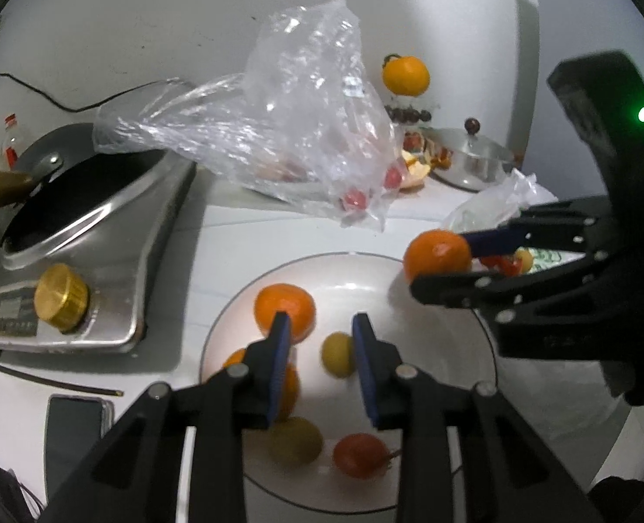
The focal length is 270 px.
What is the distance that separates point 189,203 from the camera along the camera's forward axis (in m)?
0.352

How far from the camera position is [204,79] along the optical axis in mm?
395

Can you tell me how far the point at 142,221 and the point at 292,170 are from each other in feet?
0.583

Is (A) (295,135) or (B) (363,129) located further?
(B) (363,129)

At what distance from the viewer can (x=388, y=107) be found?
0.456 metres

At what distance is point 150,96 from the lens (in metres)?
0.275

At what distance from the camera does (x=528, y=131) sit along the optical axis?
28.23 inches

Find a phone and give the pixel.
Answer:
[74, 426]

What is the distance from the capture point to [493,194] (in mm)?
242

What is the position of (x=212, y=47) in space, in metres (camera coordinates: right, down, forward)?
(-0.210, -0.409, 0.358)

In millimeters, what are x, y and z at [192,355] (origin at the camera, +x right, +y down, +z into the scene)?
(-96, 71, 173)

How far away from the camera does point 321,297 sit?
20.2cm

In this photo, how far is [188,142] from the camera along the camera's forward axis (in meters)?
0.258

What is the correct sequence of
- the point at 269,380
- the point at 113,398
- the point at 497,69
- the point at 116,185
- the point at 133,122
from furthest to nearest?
the point at 497,69 → the point at 133,122 → the point at 116,185 → the point at 113,398 → the point at 269,380

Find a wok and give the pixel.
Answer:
(80, 194)

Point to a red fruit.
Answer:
[357,454]

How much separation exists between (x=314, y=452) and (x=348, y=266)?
136 mm

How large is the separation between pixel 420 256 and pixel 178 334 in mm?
186

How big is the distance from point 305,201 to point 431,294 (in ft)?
0.674

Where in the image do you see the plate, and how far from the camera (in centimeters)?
[430,343], 17.0 centimeters

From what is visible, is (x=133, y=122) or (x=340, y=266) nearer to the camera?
(x=340, y=266)
